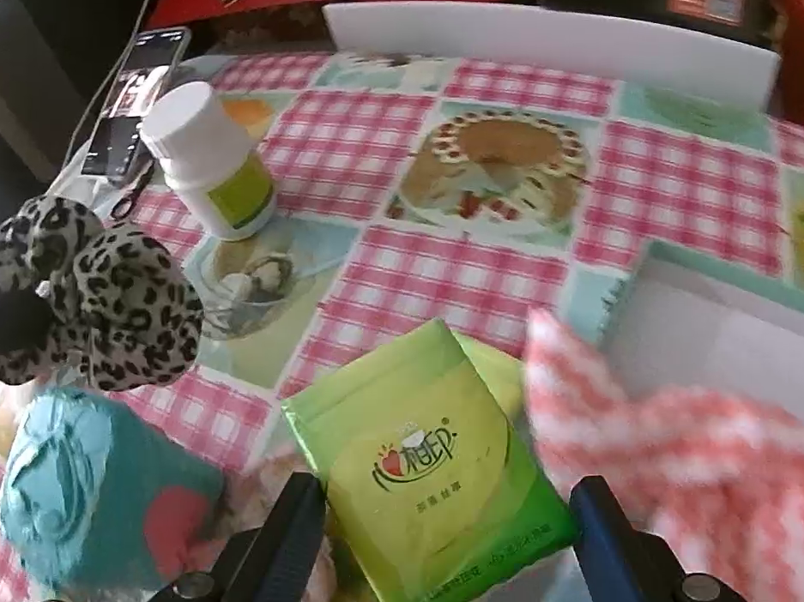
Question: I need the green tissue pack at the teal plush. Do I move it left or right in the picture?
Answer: Left.

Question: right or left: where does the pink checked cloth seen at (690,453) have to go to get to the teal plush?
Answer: Left.

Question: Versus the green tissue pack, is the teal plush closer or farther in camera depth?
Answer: Farther.

